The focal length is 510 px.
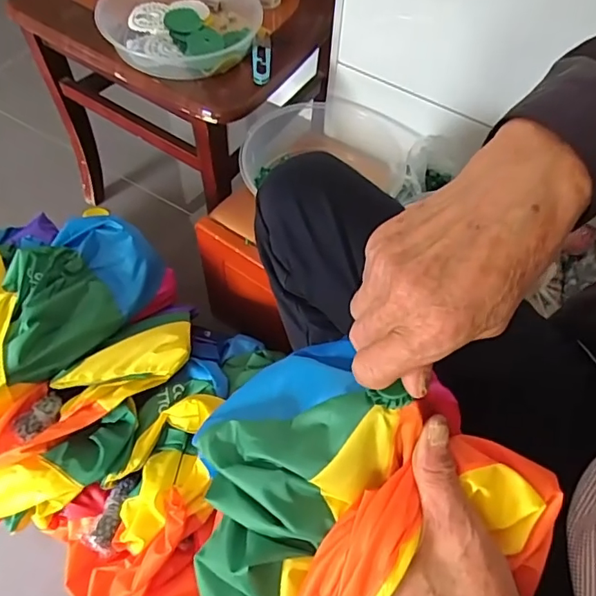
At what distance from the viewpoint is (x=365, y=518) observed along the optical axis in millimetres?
283

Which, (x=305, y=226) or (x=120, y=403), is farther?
(x=120, y=403)

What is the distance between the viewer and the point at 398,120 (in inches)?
32.00

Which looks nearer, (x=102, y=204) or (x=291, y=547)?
(x=291, y=547)

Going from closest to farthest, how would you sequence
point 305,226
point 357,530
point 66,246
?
point 357,530 < point 305,226 < point 66,246

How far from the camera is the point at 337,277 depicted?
533 millimetres

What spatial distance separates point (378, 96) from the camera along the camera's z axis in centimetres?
80.1

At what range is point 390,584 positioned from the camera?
27.0 centimetres

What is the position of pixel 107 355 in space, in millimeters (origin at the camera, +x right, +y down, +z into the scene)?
(-265, 82, 720)

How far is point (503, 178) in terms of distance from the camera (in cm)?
25.3

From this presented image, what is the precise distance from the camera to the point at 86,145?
3.430 feet

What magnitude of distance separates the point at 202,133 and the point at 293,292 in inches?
12.86

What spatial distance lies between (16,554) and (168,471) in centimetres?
33.7

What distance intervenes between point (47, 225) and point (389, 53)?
2.715 ft

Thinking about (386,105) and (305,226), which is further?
(386,105)

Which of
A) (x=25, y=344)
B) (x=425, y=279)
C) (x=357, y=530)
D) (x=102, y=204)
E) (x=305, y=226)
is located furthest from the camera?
(x=102, y=204)

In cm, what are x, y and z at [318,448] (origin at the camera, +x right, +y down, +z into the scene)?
(1.2, 8.8, 29.6)

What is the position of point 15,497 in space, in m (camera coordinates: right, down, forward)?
(-0.349, 0.247, 0.634)

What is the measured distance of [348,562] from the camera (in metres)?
0.276

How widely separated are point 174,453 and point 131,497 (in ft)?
0.258

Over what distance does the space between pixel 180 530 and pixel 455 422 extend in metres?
0.432

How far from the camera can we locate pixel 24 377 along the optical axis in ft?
2.220

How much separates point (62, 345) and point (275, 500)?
0.517m
